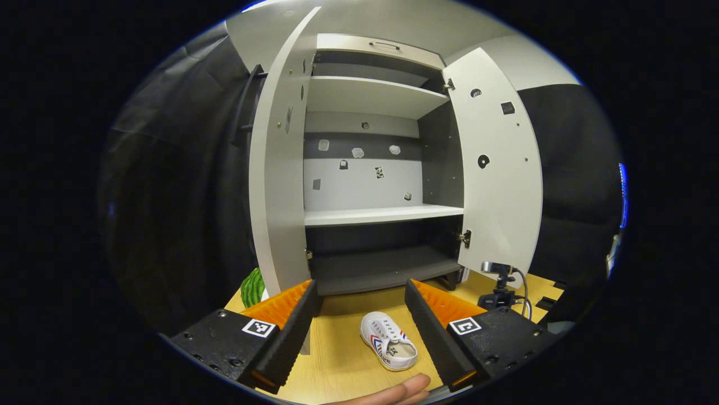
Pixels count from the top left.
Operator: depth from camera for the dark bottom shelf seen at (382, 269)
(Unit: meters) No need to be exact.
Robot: Roughly 0.50 m.
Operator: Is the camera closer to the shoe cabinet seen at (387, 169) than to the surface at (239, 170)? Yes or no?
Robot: Yes.
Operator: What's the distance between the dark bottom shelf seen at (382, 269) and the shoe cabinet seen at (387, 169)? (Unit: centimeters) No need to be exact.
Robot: Roughly 42 cm.
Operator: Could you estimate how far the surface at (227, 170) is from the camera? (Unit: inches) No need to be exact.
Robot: Roughly 28 in.
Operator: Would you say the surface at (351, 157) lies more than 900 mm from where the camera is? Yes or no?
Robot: No.
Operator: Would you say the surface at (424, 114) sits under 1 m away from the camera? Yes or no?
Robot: Yes.
